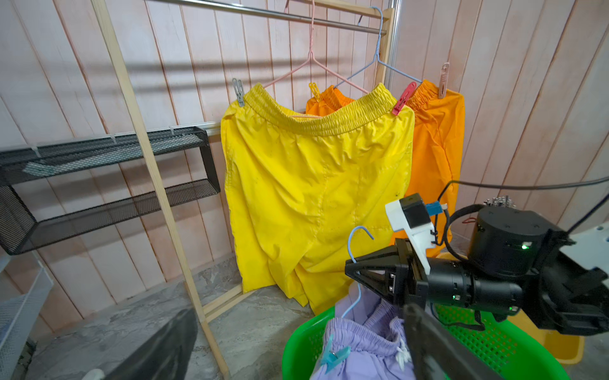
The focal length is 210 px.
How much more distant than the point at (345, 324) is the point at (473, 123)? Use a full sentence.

Along the optical axis, the point at (473, 123) is offset behind the point at (345, 324) by 37.7 centimetres.

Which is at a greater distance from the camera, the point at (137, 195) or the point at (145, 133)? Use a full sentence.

Of the point at (137, 195) and the point at (145, 133), the one sitting further away is the point at (137, 195).

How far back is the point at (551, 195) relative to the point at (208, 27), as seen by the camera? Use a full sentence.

The camera's distance to the point at (551, 195) is greater than its distance to the point at (208, 27) by 8.5 centimetres.

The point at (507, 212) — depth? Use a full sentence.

From the look of it, the point at (507, 212) is 24.4 centimetres from the camera.

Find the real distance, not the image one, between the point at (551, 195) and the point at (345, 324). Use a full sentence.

A string stretched from the point at (551, 195) to the point at (345, 324) would measure 70.7 centimetres.

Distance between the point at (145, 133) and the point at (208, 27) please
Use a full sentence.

A string stretched from the point at (145, 133) to the point at (208, 27) would measure 35.3 centimetres.

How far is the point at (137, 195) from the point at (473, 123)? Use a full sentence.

As the crow flies, the point at (137, 195) to the point at (473, 123) is 95.3 centimetres.

